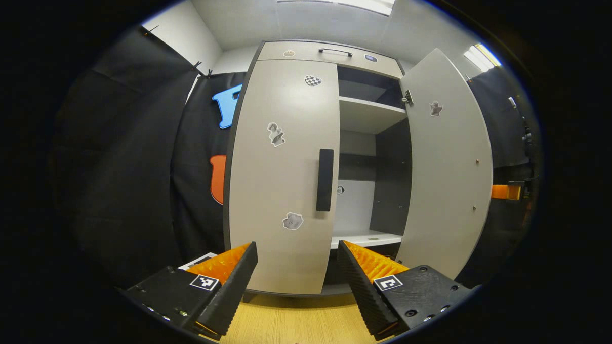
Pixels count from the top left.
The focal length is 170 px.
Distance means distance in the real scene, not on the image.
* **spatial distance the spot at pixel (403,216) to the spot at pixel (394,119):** 354 mm
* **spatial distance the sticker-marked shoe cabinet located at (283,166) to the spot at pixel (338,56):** 431 mm
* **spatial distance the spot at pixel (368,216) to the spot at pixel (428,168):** 408 mm
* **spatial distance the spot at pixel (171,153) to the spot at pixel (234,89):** 516 mm
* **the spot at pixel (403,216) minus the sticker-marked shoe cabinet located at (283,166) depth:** 72 mm
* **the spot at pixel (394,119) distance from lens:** 451 mm
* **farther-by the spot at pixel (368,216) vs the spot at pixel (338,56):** 277 mm
